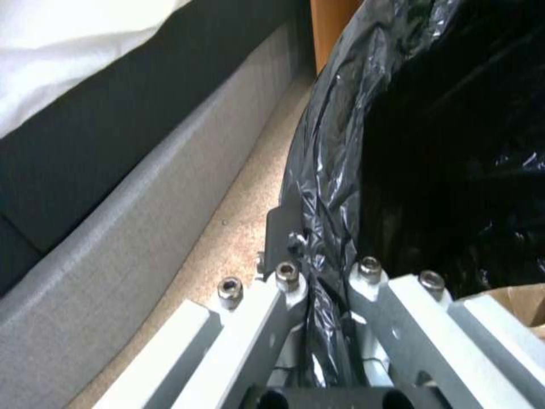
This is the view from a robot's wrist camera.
Need to know the nearer one: point x=142, y=300 or point x=296, y=95. Answer in JSON.

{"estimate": "point x=142, y=300"}

What's the 3D distance point x=296, y=95 to point x=138, y=317 in millimetres? A rough figure will do. Answer in JSON.

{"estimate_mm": 654}

What distance separates point x=9, y=268 from the camera in millimetres? A rough figure will do. Answer in JSON.

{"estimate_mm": 362}

Is point x=138, y=317 more in the foreground than point x=24, y=106? Answer in JSON.

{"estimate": false}

how far away is point x=234, y=261 from the camera in this shot
Answer in millimetres. A rough figure will do. Answer in JSON.

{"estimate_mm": 569}

Point x=196, y=151 is how far from the camera in millimetres? A rough figure will do. Answer in JSON.

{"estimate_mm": 554}

